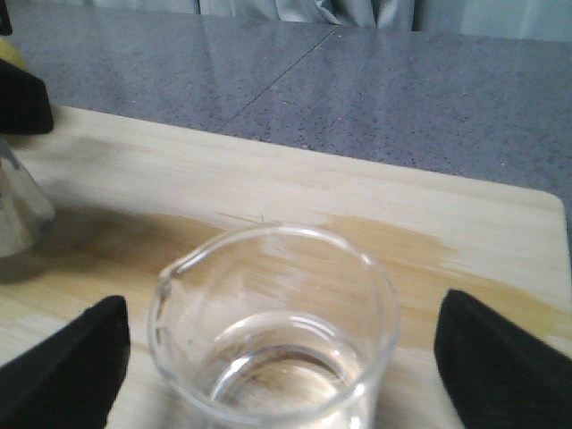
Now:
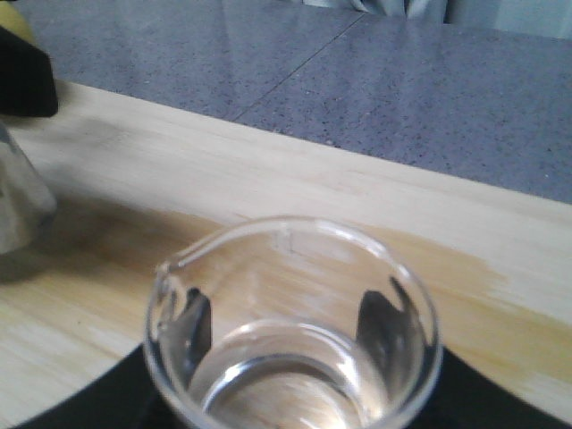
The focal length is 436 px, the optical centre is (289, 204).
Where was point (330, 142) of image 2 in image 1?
[305, 146]
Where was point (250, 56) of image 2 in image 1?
[230, 72]
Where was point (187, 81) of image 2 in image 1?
[171, 99]
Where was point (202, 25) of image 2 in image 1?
[184, 46]
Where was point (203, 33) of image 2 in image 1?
[185, 53]
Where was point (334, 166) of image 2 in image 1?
[306, 166]
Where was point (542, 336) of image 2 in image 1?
[485, 297]
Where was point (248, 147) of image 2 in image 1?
[228, 153]
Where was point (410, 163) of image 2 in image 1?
[379, 160]
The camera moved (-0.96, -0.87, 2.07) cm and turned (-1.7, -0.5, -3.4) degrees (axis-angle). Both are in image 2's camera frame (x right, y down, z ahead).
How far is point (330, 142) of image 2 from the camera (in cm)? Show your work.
Same point in image 1: (305, 146)
Lens distortion: small
Without the rotation = (305, 146) rotated by (1.7, 0.5, 3.4) degrees = (313, 134)
Parallax in x = 313 - 330 = -17 px
Pixels from centre = 313 - 289 = 24 px
Depth = (focal length · move right - pixels from centre · move ahead) / parallax = (436 · (-0.96) - 24 · 2.07) / (-17) = (-418.56 - 49.68) / (-17) = -468.24 / (-17) = 27.5 cm
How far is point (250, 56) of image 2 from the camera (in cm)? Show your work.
Same point in image 1: (230, 72)
Lens distortion: small
Without the rotation = (230, 72) rotated by (1.7, 0.5, 3.4) degrees = (242, 55)
Parallax in x = 242 - 250 = -8 px, too small to triangulate
Depth ≈ 39.3 cm
